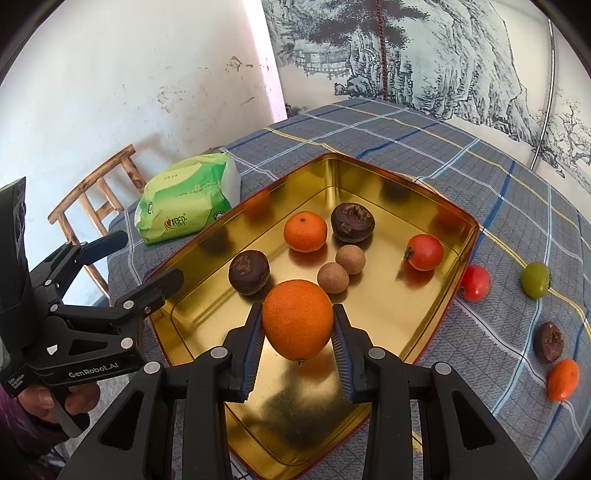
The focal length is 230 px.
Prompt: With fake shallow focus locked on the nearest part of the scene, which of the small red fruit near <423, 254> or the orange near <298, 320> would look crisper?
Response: the orange

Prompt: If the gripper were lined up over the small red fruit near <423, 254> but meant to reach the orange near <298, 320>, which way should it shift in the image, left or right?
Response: left

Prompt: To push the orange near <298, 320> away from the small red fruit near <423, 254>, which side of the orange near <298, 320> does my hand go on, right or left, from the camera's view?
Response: right

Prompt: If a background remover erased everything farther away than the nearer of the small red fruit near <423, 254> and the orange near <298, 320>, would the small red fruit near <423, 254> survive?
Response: no

